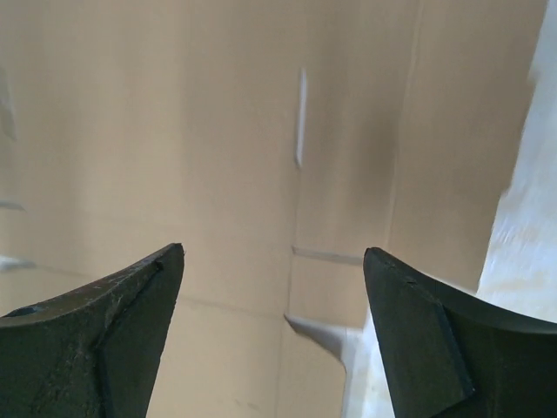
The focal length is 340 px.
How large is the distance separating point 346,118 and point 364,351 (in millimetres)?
171

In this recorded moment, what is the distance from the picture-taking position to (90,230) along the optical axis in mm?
299

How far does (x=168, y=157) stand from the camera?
259 millimetres

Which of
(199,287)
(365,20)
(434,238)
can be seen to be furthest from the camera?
(199,287)

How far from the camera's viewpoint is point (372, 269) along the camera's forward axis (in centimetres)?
13.9

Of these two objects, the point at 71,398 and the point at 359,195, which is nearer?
the point at 71,398

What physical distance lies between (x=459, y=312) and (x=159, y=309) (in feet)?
0.315

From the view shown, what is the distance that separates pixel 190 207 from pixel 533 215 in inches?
9.11

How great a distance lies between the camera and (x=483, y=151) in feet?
0.663

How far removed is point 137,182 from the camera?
27.2 cm

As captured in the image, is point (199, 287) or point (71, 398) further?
point (199, 287)

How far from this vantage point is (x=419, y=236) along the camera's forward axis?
0.225m

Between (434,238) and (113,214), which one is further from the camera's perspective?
(113,214)

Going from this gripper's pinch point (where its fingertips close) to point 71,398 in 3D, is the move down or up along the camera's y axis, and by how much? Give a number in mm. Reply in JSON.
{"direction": "down", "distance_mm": 19}

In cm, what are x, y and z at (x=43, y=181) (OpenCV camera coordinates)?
(-20.8, -2.7, 29.9)

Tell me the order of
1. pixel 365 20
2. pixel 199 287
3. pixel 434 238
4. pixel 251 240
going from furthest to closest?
pixel 199 287
pixel 251 240
pixel 434 238
pixel 365 20

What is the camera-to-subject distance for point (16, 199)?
31.3 centimetres

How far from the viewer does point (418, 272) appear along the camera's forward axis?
4.44 inches

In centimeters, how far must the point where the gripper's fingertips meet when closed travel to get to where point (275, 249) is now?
10.6

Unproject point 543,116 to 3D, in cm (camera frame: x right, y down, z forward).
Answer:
(14.9, -5.4, 19.0)

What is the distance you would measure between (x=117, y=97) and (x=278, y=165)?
0.444 ft

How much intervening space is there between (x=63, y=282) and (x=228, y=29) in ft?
0.906

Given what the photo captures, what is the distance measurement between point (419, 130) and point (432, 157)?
1.9 centimetres

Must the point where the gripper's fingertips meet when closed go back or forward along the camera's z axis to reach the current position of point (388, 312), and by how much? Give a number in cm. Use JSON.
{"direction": "back", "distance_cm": 2.9}

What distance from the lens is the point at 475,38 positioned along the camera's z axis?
0.619 ft

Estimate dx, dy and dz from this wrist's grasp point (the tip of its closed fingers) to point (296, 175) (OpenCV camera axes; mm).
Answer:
(16, -45, 87)

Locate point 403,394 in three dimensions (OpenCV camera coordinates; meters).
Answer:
(0.039, 0.057, 0.106)
